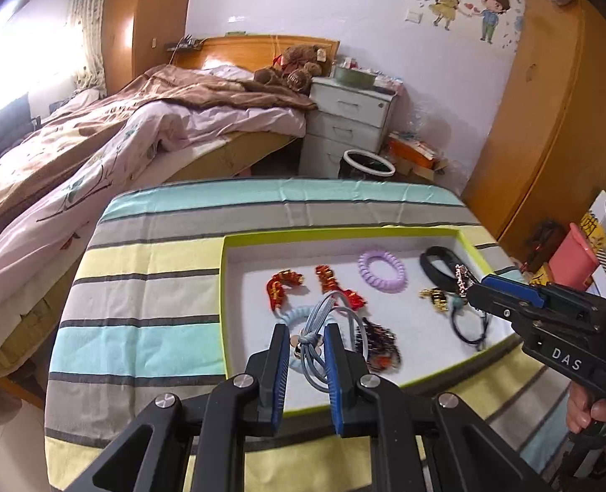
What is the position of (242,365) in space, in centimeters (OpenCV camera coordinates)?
(-4.4, 8.5, 16.6)

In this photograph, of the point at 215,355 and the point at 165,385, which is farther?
the point at 215,355

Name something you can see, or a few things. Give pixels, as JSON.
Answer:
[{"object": "grey-blue elastic hair tie", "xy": [317, 328]}, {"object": "wooden wardrobe", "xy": [540, 118]}]

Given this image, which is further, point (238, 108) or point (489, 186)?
point (489, 186)

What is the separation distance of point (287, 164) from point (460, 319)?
1363 mm

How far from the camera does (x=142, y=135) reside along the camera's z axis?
1.637 ft

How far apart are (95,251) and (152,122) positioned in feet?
1.531

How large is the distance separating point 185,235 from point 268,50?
176.0 centimetres

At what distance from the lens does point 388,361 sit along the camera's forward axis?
0.567ft

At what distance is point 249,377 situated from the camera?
0.240 feet

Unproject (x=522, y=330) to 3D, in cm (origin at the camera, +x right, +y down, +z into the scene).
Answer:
(13.2, 4.8, 10.6)

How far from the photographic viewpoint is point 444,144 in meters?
1.366

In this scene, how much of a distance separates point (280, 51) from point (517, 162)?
153.3 cm

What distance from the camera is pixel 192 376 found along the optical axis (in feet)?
0.501

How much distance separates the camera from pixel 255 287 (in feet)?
0.721

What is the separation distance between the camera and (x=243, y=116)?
0.858 metres

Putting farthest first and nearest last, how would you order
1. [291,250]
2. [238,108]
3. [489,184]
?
1. [489,184]
2. [238,108]
3. [291,250]

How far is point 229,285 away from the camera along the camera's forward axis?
0.708 ft
